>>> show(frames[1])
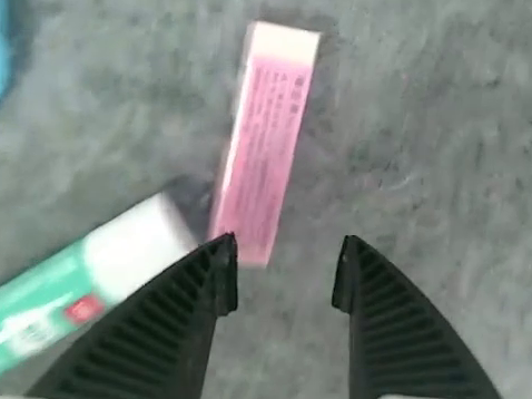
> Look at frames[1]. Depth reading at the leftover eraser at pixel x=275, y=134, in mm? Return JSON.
{"result_mm": 124}
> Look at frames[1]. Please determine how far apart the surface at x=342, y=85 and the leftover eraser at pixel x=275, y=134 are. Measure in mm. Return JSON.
{"result_mm": 27}
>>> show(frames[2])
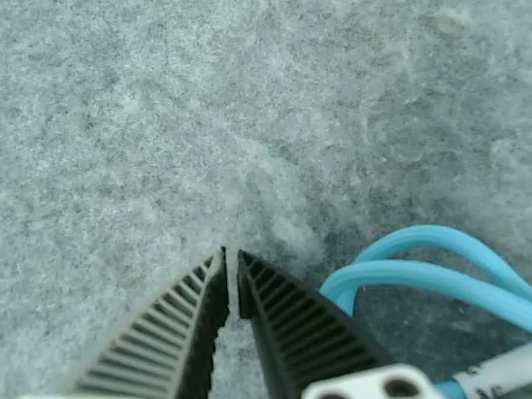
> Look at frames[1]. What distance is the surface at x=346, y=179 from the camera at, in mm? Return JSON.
{"result_mm": 145}
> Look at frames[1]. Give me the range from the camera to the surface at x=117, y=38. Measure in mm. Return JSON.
{"result_mm": 125}
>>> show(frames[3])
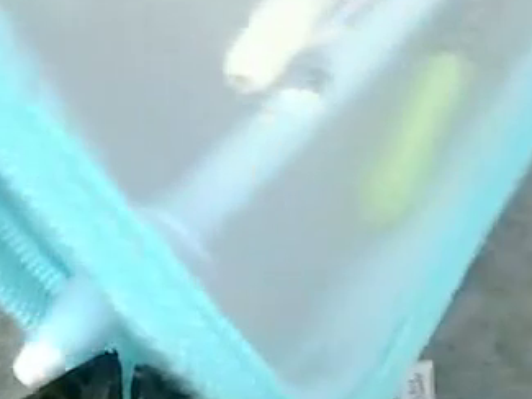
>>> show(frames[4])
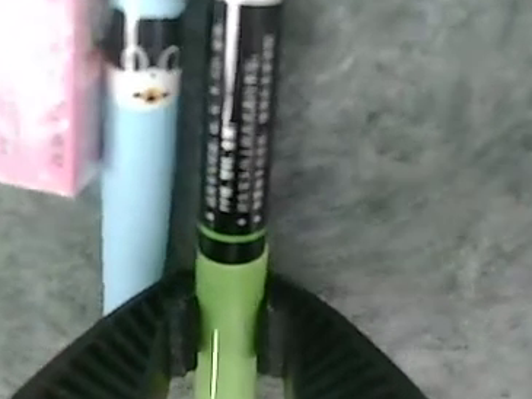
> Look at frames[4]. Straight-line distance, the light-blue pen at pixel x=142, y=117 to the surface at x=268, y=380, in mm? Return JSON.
{"result_mm": 62}
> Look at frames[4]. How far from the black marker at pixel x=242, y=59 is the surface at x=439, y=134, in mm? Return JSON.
{"result_mm": 33}
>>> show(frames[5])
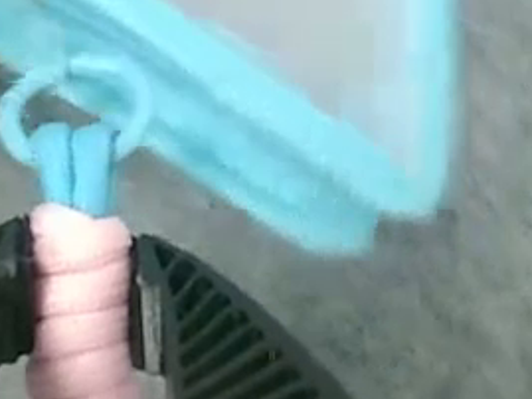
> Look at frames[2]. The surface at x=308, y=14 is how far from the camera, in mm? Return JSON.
{"result_mm": 175}
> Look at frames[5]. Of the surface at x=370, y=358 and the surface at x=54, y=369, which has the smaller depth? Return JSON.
{"result": "surface at x=54, y=369"}
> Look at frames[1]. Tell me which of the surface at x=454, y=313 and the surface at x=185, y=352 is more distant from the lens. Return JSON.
{"result": "surface at x=454, y=313"}
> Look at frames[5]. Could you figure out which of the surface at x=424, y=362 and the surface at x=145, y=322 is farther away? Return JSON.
{"result": "surface at x=424, y=362"}
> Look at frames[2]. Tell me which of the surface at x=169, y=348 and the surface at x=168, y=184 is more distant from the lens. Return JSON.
{"result": "surface at x=168, y=184"}
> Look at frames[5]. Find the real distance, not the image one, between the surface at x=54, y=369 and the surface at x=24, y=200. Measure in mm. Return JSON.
{"result_mm": 133}
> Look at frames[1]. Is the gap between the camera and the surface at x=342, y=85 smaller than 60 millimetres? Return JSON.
{"result": false}
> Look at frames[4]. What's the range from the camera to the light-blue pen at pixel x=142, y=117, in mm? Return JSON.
{"result_mm": 93}
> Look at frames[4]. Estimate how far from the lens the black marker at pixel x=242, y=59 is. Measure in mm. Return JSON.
{"result_mm": 85}
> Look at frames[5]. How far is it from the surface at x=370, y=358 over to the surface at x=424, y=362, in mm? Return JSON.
{"result_mm": 17}
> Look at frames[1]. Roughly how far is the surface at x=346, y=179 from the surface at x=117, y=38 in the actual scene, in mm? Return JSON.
{"result_mm": 73}
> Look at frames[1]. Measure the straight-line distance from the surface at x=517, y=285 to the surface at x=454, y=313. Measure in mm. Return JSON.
{"result_mm": 23}
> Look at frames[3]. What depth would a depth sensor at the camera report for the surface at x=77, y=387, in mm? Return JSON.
{"result_mm": 112}
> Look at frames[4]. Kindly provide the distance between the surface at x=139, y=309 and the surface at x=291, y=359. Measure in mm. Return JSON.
{"result_mm": 26}
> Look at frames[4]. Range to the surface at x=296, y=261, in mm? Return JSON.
{"result_mm": 114}
